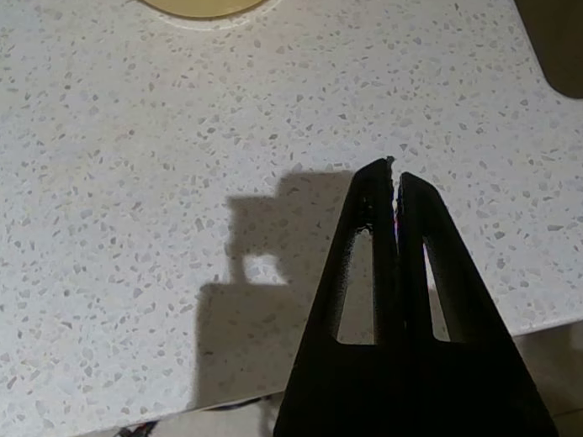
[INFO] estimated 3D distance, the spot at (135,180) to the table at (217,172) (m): 0.039
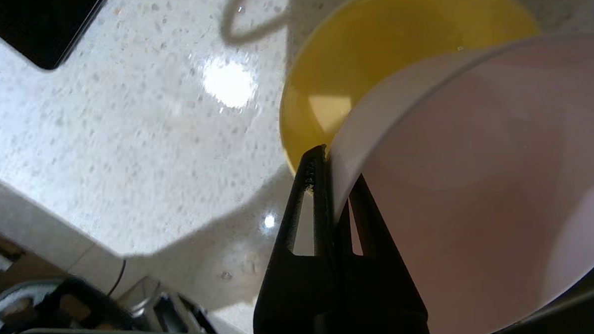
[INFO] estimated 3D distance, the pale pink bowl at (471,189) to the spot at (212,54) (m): 0.157
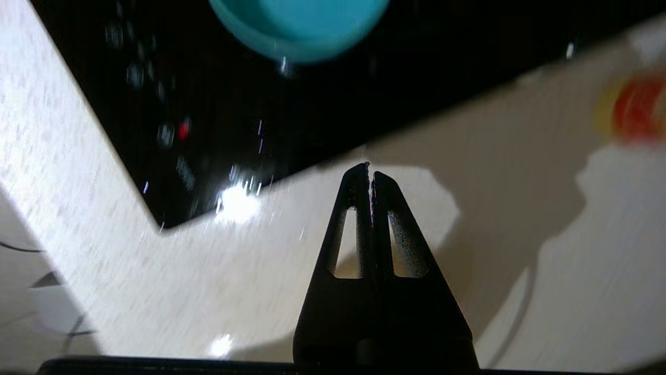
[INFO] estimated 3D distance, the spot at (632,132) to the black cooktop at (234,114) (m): 0.297
